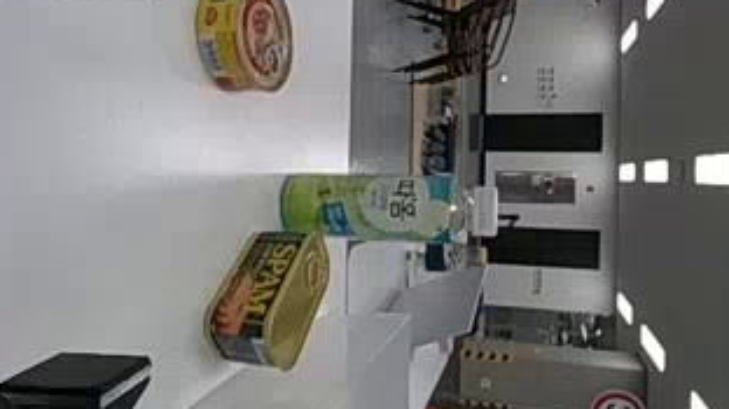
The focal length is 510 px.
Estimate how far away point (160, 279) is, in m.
0.291
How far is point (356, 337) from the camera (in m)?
0.461
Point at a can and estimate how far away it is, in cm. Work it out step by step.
Position in the image: (272, 290)
Endpoints: (242, 362), (293, 234)
Span in pixels = sqrt((293 - 242)^2 + (362 - 234)^2) = 138 px
Actual span ≈ 9.4 cm
Distance from the camera = focal length * actual span / span in pixels = 510 * 9.4 / 138 = 34.7 cm
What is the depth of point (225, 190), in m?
0.354
